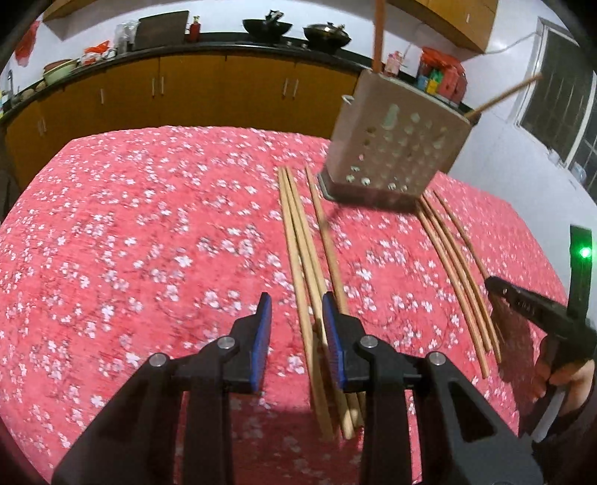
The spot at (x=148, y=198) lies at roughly 19.2 cm from the camera.
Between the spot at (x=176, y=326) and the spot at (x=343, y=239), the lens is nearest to the spot at (x=176, y=326).
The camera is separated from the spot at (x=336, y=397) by 11.8 cm.
